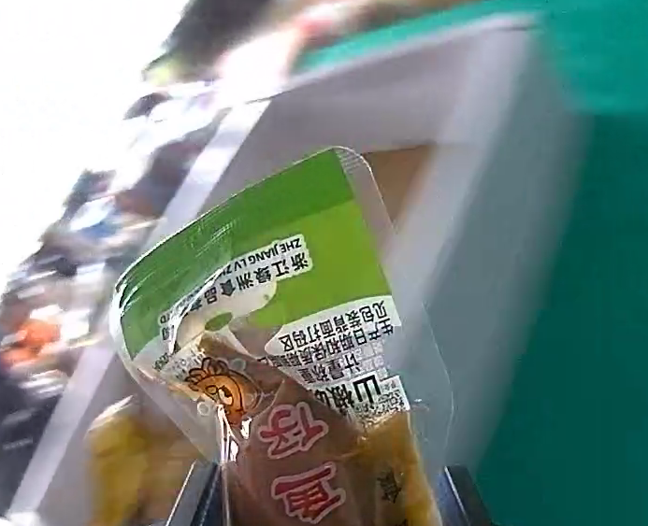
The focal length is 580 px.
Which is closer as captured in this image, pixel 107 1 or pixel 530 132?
pixel 530 132

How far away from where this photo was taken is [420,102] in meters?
0.462

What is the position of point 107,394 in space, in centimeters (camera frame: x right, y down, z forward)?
(-19.8, 11.7, 48.8)

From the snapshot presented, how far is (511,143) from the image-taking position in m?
0.345

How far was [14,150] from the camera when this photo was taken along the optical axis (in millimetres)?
1967

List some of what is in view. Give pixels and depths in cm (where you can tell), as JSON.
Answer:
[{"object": "box", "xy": [482, 198], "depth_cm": 32.2}, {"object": "green-topped clear packet", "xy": [303, 420]}]

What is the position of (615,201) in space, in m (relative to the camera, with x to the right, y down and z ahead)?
(0.194, -0.045, 0.348)

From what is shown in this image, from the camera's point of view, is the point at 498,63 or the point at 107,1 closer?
the point at 498,63

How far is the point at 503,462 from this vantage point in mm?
299

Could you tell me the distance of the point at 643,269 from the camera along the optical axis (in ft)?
1.004

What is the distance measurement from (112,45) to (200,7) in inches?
22.54

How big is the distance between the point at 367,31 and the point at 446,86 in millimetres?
691

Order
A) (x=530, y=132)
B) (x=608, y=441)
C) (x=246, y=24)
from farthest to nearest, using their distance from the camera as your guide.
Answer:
(x=246, y=24) > (x=530, y=132) > (x=608, y=441)

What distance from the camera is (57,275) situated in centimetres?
103.6

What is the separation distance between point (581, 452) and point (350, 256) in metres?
0.226

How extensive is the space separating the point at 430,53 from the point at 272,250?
35.8 centimetres

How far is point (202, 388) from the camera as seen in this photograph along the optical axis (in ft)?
0.377

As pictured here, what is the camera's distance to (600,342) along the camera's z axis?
0.300 metres
